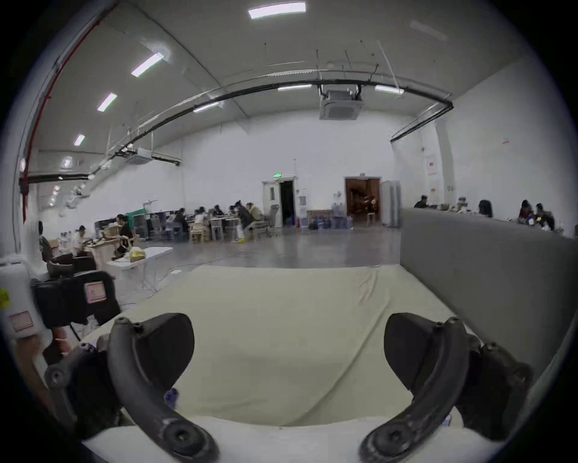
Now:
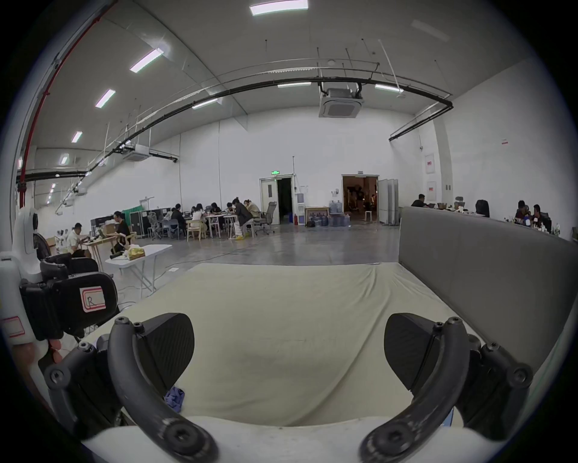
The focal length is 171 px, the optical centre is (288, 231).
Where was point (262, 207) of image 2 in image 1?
[264, 210]
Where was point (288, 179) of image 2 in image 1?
[290, 182]
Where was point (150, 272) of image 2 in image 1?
[152, 274]
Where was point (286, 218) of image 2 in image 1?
[289, 221]
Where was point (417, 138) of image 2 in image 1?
[418, 139]
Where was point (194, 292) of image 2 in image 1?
[193, 294]
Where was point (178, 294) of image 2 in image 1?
[178, 295]
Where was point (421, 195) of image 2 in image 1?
[423, 197]
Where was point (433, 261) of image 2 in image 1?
[434, 262]
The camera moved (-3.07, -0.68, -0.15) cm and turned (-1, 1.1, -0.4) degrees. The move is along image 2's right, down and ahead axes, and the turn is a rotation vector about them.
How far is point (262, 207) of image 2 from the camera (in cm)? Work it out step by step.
In image 1: (264, 210)
Lens distortion: small
Without the rotation = (264, 210) rotated by (1, -1.1, 0.4) degrees = (261, 207)
Disparity in x = 261 - 262 = -1 px, too small to triangulate
Depth ≈ 746.0 cm
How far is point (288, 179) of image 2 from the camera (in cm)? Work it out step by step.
In image 1: (290, 182)
Lens distortion: small
Without the rotation = (290, 182) rotated by (1, -1.1, 0.4) degrees = (287, 179)
Disparity in x = 287 - 288 = -1 px, too small to triangulate
Depth ≈ 727.1 cm
